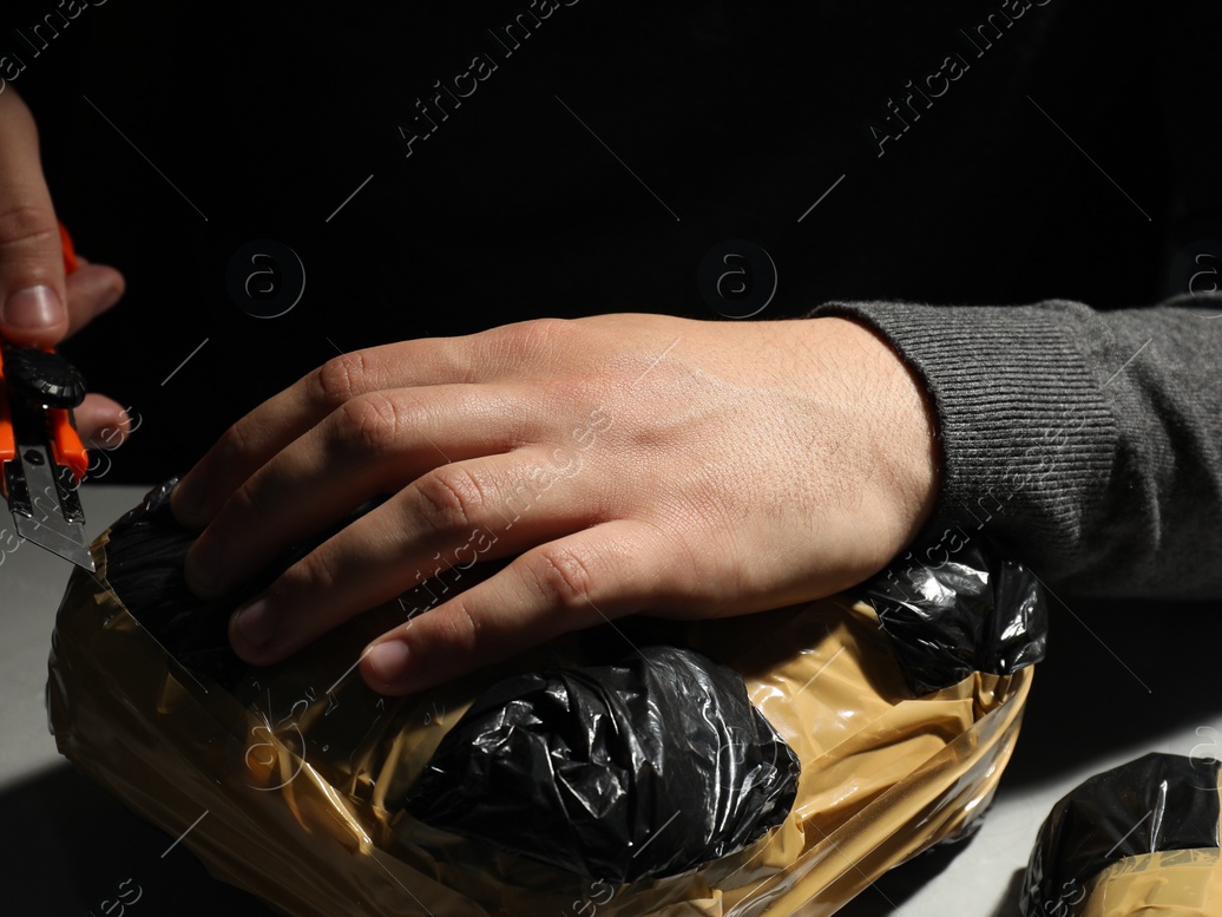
What's the depth to the box cutter? Answer: Approx. 381 millimeters.
the ribbed cuff how wide Answer: Approx. 71 millimeters.
